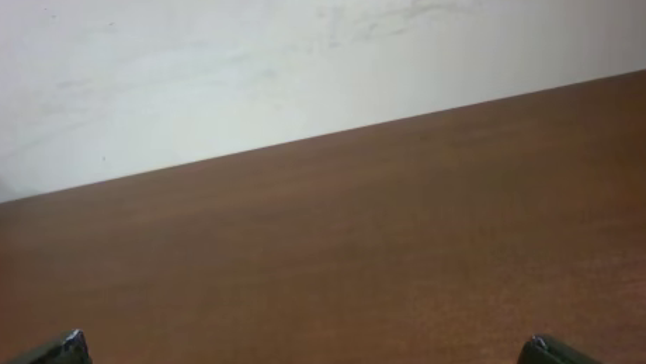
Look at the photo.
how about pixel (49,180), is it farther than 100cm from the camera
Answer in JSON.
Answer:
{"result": false}
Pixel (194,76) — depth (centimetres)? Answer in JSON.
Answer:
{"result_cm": 59.6}
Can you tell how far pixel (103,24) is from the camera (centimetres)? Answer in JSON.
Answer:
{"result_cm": 56.4}
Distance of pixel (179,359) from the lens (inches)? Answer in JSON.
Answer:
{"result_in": 12.9}
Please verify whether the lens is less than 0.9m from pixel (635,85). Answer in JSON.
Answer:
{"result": true}
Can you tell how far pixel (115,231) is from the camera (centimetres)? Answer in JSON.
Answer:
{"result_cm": 52.0}
